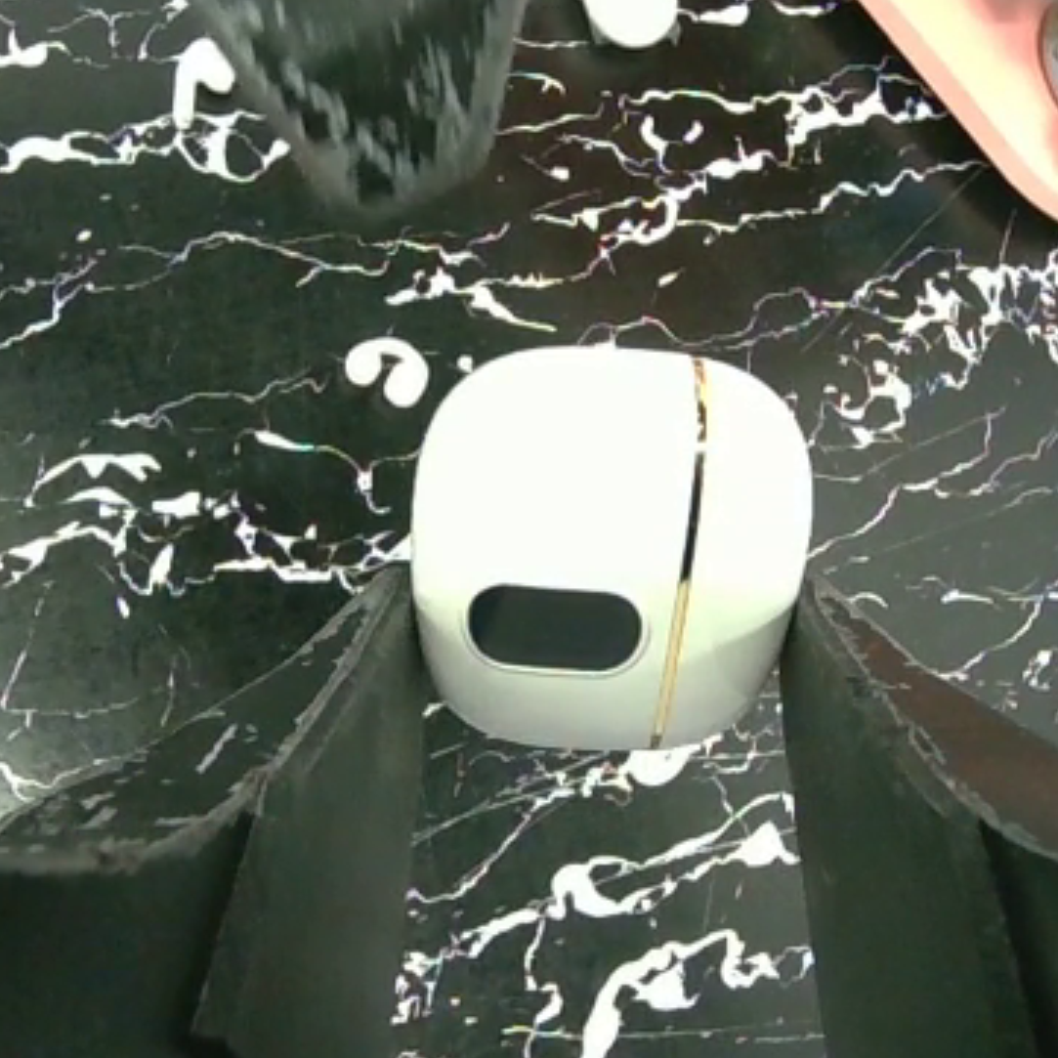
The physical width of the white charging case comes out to 0.042 m.
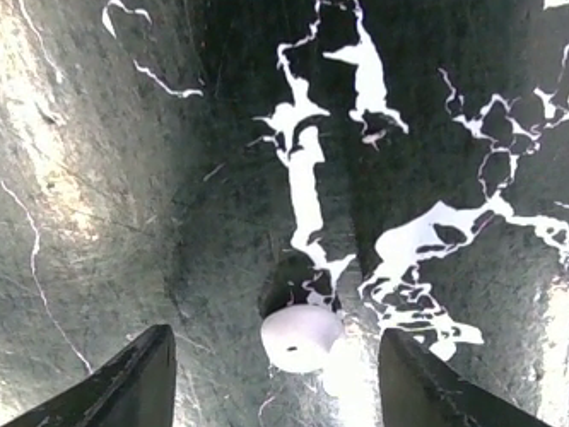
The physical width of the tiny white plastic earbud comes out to 0.017 m.
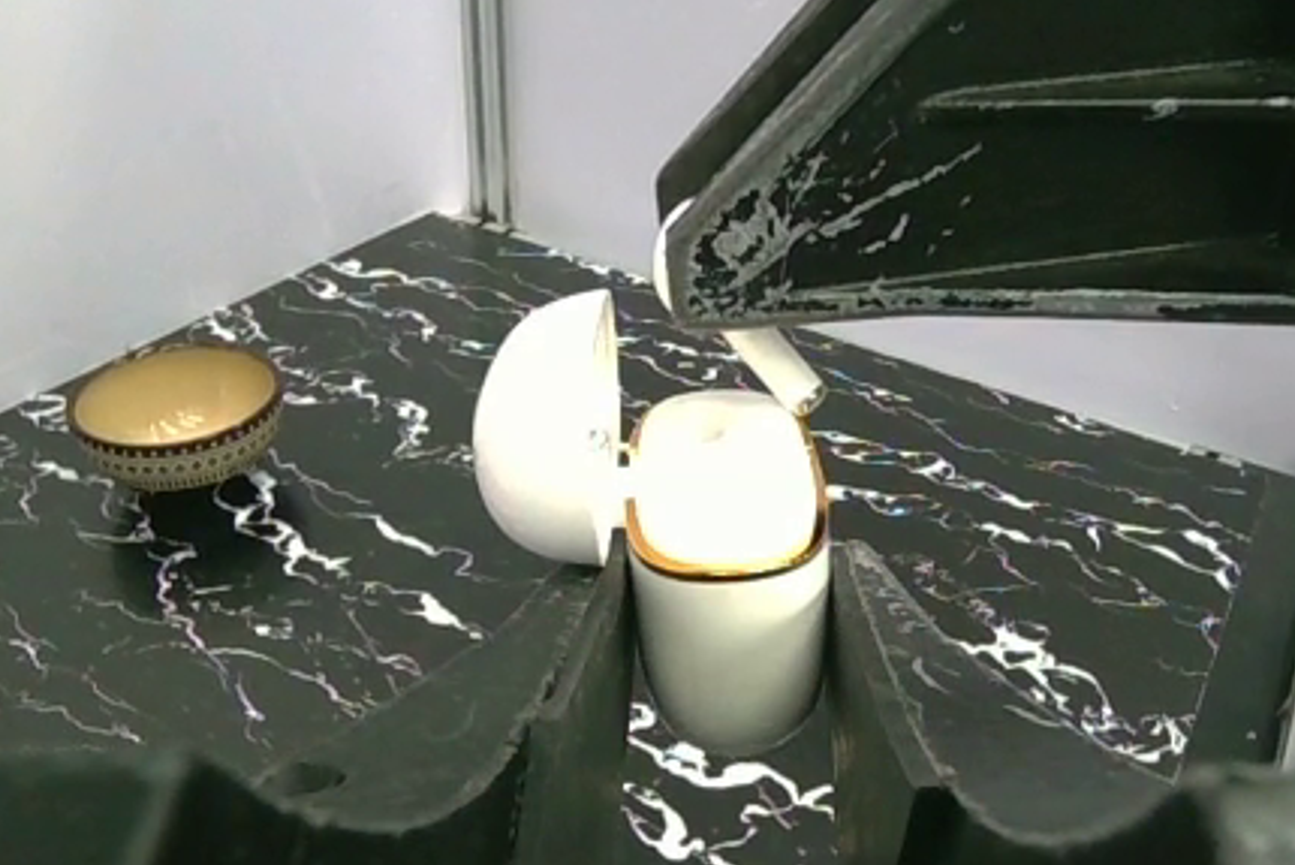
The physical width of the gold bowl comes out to 0.107 m.
